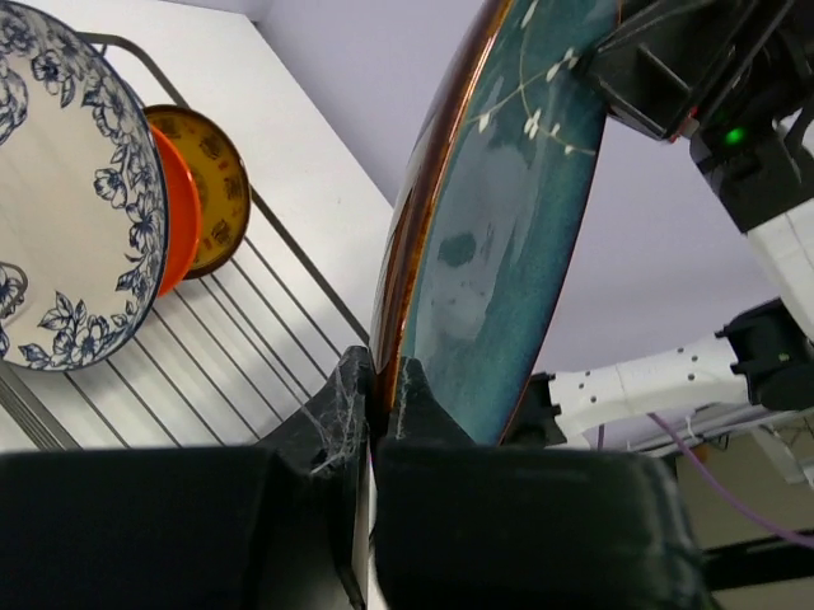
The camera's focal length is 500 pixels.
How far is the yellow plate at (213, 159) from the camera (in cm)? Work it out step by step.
Physical size ≈ 13.2 cm
Opposite edges: (187, 109), (225, 262)
Size in the image = sqrt((225 - 187)^2 + (262 - 109)^2) = 158 px
Distance from the camera = focal length * physical size / size in the image = 500 * 13.2 / 158 = 41.8 cm
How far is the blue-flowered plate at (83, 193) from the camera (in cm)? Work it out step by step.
Physical size ≈ 18.5 cm
Opposite edges: (83, 42), (83, 366)
Size in the image = 366 - 42 = 324 px
Distance from the camera = focal length * physical size / size in the image = 500 * 18.5 / 324 = 28.5 cm
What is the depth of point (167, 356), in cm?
43.7
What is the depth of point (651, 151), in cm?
71.6
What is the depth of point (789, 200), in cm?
34.3
